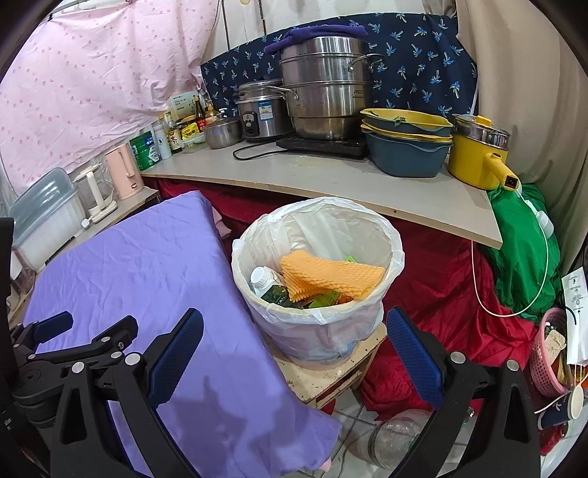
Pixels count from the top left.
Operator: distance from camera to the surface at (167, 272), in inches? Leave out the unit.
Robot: 14.2
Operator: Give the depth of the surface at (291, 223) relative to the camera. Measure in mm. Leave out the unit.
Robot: 426
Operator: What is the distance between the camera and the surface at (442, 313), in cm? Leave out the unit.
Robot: 55.0
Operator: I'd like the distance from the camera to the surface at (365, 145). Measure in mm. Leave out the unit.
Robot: 545
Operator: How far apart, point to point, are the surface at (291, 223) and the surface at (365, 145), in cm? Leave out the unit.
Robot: 32.0
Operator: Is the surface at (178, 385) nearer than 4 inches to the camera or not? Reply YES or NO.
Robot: NO.
